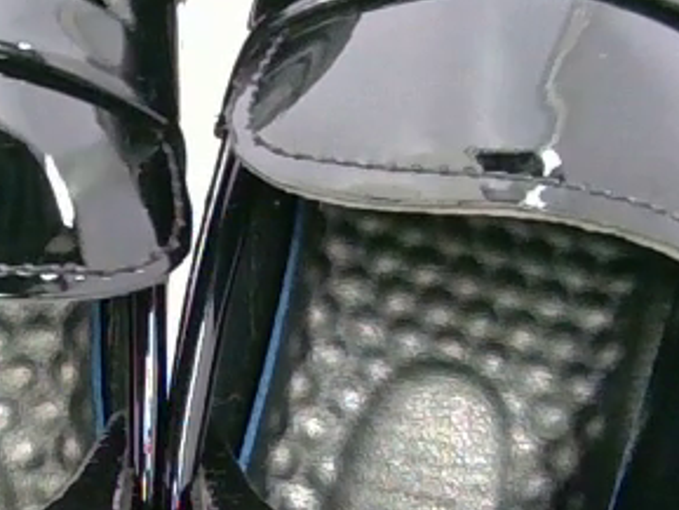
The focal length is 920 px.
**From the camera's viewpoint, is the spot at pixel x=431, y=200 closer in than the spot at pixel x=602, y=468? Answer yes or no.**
yes

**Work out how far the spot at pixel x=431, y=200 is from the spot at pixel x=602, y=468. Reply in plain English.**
~6.1 cm

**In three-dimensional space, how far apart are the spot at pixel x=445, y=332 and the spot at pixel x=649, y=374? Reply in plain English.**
2.9 cm or so.

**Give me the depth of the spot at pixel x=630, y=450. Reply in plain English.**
Somewhere near 13.7 cm.

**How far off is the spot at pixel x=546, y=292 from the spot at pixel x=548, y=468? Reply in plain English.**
My estimate is 2.5 cm.

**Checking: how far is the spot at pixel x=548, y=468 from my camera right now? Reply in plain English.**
Roughly 13.5 cm.

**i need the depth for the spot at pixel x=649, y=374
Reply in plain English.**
Maybe 13.6 cm.

